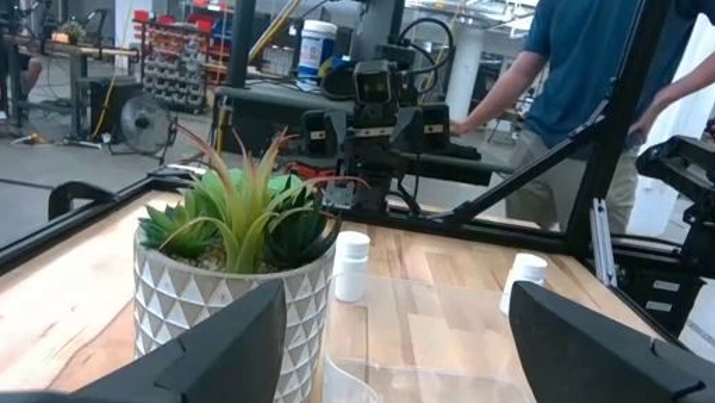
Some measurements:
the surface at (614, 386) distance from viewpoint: 6.9 centimetres.
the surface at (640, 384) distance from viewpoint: 6.3 centimetres.
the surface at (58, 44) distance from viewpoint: 364.8 centimetres.
